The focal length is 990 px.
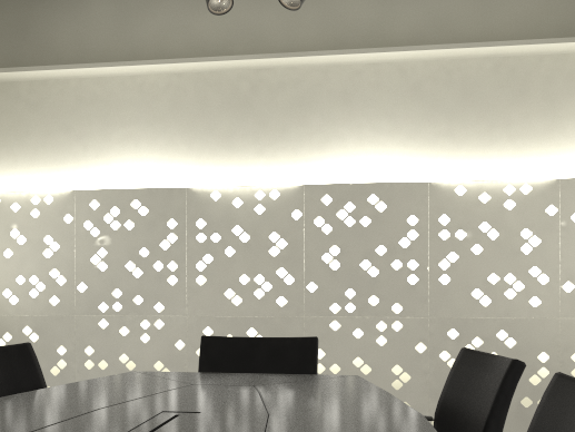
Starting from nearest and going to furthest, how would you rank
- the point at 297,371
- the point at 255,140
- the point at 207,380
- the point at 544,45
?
1. the point at 207,380
2. the point at 297,371
3. the point at 544,45
4. the point at 255,140

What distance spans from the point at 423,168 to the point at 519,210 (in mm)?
512

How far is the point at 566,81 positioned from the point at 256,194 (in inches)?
62.4

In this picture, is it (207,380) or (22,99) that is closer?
(207,380)

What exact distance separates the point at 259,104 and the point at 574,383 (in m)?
3.22

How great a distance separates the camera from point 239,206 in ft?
16.3

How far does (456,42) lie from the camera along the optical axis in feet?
16.5

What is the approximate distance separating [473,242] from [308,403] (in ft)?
8.43

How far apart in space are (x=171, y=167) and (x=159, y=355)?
0.98 m

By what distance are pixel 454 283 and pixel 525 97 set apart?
97 centimetres

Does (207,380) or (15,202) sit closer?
(207,380)

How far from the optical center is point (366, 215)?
4.88 meters

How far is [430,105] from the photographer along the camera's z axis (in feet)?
16.5

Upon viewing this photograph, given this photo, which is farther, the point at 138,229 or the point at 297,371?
the point at 138,229

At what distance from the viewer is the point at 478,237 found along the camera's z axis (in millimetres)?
4829

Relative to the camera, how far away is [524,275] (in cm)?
478

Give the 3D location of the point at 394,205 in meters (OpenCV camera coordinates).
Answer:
(0.51, -0.05, 4.87)

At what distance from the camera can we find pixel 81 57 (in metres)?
5.25

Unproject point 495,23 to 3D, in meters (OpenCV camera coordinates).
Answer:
(1.00, -0.93, 5.01)

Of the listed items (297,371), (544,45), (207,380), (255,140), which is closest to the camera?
(207,380)

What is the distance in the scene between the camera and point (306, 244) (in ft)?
16.1

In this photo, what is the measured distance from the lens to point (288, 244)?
492cm

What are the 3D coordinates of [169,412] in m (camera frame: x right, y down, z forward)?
(-0.27, 0.45, 2.25)
